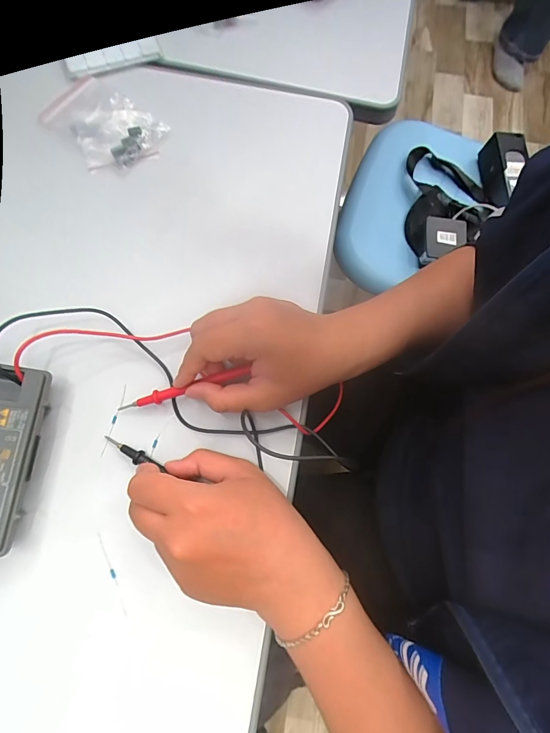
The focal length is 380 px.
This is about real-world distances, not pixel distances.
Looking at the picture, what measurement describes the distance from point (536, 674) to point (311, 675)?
124 millimetres

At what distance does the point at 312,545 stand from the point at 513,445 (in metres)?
0.132

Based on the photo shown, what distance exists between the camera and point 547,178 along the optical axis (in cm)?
23.1

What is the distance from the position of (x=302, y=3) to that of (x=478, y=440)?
474 millimetres

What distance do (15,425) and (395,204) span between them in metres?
0.654

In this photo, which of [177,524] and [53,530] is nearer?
[177,524]

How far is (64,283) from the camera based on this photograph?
455 millimetres

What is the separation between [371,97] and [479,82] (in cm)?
49.4

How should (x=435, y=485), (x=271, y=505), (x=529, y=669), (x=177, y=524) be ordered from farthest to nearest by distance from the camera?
(x=435, y=485) > (x=271, y=505) > (x=177, y=524) > (x=529, y=669)

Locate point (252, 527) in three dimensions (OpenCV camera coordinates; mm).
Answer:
(-13, 93, 219)

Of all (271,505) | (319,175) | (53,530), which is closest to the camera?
(271,505)

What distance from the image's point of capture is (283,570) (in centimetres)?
21.9

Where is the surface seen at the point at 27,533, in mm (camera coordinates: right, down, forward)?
(-175, 118, 266)

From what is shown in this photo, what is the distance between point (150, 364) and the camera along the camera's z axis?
0.996 ft

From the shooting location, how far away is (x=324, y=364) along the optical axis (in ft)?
0.846

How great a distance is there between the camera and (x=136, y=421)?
0.292 m

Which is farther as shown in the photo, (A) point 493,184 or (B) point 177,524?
(A) point 493,184

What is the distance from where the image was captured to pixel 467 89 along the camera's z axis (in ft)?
3.112

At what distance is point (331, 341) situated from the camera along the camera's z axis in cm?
26.1

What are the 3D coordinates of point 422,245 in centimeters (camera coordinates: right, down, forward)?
(23.9, -19.5, 60.9)

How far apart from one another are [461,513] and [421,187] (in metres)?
0.595

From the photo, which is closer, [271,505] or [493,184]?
[271,505]

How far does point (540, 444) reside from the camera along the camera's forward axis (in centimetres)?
20.0
